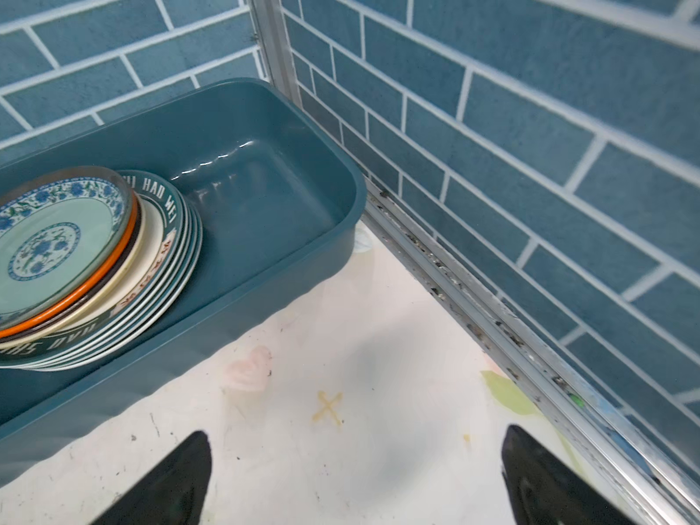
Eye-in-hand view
how far left-right is the metal rail near 515,327 relative to the hand
Right by 6.3 inches
Quick one: lateral offset from the jaws to the teal-patterned plate near 32,254?
Left by 10.0 inches
what's the forward distance to the metal rail near 515,327 from the fingertips along the tool axis
Roughly 6.6 inches
